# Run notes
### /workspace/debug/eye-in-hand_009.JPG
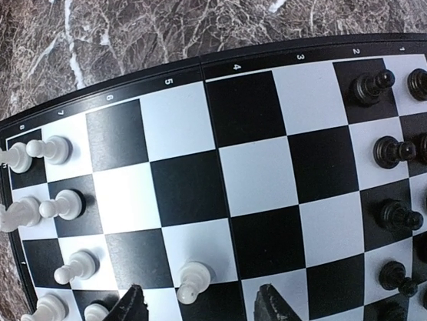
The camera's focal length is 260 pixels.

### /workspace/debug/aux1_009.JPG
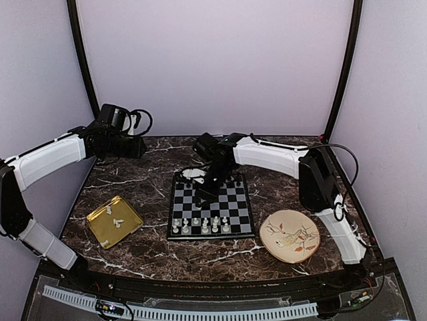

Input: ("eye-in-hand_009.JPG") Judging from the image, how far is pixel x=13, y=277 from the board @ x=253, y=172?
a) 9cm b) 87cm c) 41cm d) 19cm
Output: d)
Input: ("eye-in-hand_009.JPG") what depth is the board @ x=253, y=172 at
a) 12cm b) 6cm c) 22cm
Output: a)
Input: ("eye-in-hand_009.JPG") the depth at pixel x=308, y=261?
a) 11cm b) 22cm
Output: a)
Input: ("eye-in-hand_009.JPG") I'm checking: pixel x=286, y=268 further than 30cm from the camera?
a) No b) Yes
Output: a)
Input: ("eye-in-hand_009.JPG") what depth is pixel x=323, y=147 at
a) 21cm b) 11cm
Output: b)
